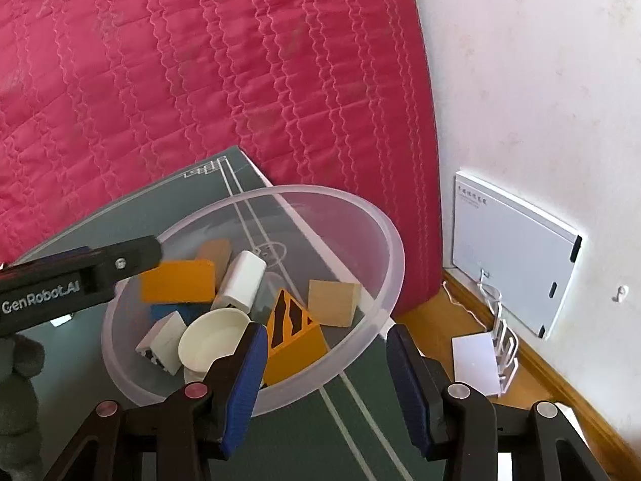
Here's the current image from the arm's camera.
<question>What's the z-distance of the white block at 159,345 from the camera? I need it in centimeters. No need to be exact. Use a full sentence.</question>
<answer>From the viewpoint of this photo, the white block at 159,345 is 16 centimeters away.</answer>
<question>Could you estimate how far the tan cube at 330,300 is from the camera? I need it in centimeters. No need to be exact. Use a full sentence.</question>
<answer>From the lens, the tan cube at 330,300 is about 19 centimeters away.</answer>
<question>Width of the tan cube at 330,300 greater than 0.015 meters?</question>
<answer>yes</answer>
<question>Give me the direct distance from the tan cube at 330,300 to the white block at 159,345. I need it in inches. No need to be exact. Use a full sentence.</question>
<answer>A string stretched from the tan cube at 330,300 to the white block at 159,345 would measure 4 inches.</answer>
